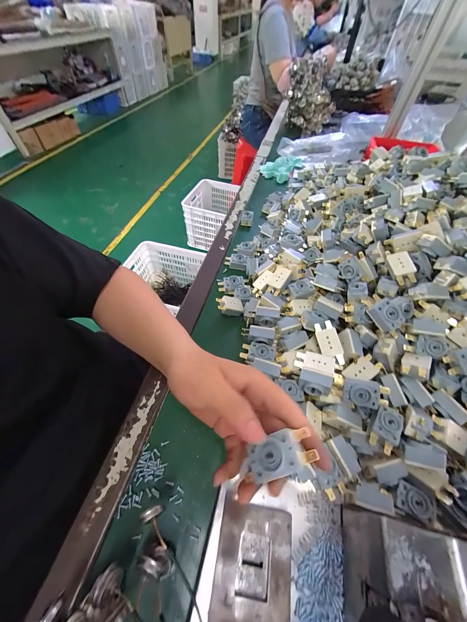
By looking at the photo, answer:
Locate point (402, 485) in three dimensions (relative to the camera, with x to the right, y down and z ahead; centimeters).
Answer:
(17.8, 18.4, 24.7)

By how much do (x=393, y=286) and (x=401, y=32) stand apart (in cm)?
199.0

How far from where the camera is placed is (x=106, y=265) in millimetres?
328

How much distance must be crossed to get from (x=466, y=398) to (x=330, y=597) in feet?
0.806

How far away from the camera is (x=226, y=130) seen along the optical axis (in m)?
2.213

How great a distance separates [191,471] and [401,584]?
0.201 meters

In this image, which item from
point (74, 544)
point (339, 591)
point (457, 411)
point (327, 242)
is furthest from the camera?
point (327, 242)

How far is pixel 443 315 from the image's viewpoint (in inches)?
12.35

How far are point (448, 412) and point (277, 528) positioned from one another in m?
0.226

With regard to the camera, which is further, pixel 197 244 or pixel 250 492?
pixel 197 244

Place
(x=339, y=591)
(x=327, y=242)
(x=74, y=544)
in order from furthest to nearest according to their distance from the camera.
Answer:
(x=327, y=242), (x=74, y=544), (x=339, y=591)

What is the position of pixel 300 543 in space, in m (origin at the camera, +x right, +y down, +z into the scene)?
(0.065, 0.226, 0.227)

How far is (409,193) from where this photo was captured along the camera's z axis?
412 millimetres

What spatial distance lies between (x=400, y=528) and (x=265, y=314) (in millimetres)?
254

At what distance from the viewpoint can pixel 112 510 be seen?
9.95 inches

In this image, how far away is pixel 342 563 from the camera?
0.727 feet

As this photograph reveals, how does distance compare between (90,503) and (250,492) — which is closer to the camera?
(250,492)

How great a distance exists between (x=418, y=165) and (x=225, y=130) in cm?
229.2

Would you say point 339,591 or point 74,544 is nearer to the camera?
point 339,591

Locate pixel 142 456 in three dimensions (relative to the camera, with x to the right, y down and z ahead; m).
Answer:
(-0.110, 0.175, 0.282)

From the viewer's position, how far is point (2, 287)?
20.9 centimetres

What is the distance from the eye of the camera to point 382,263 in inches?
14.47

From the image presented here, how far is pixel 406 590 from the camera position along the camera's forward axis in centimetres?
16.1
